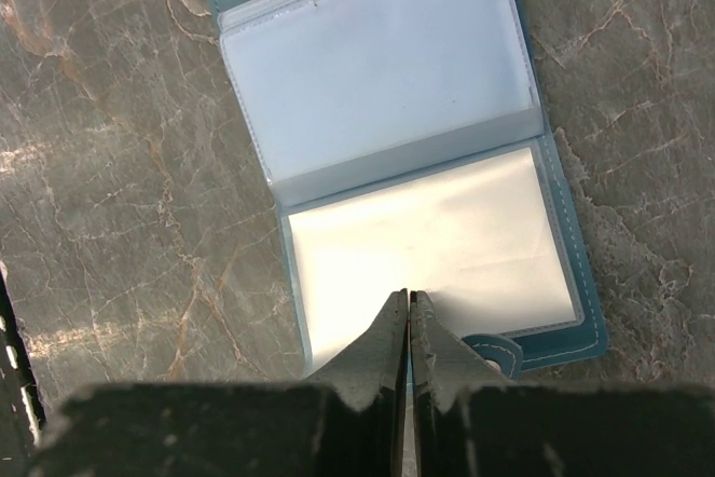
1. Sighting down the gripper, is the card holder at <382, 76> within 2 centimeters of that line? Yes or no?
no
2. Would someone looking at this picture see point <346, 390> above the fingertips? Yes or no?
no
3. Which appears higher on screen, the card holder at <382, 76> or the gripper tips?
the card holder at <382, 76>
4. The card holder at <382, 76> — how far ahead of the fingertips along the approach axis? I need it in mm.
58
